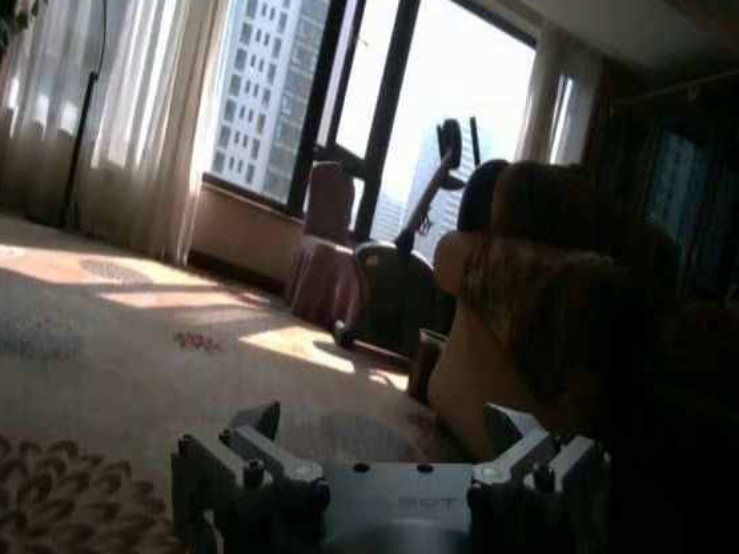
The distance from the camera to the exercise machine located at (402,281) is 2.80 metres.
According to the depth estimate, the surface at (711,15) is 2.94 metres from the camera.
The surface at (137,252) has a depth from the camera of 2.91 metres.
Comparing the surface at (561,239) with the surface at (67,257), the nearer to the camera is the surface at (561,239).
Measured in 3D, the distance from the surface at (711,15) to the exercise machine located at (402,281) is 2.50 metres.
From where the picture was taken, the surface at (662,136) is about 3.49 metres away.
